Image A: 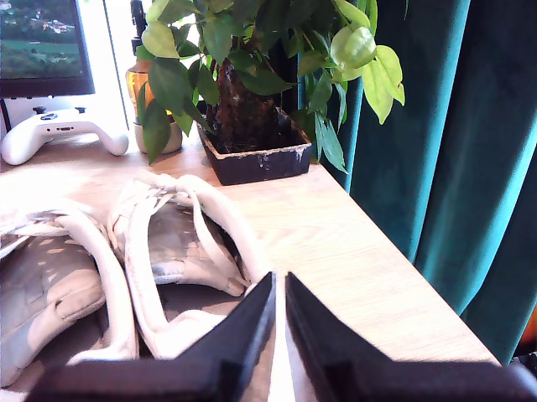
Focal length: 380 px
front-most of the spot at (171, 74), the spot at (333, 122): the spot at (171, 74)
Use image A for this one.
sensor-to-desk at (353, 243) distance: 37 centimeters
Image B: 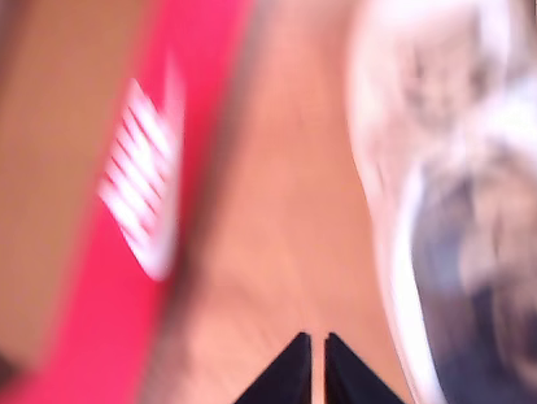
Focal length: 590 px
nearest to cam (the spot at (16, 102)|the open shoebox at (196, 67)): the open shoebox at (196, 67)
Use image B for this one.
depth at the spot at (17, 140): 44 centimeters
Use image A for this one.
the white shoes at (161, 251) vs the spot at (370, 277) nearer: the white shoes at (161, 251)
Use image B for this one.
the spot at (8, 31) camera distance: 47 centimeters
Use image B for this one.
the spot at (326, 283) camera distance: 32 centimeters
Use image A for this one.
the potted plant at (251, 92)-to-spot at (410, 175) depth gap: 20 centimeters
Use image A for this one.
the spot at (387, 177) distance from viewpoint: 70 centimeters
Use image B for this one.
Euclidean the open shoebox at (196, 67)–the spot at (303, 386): 25 centimeters
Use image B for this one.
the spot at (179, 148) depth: 32 centimeters
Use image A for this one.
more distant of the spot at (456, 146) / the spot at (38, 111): the spot at (456, 146)
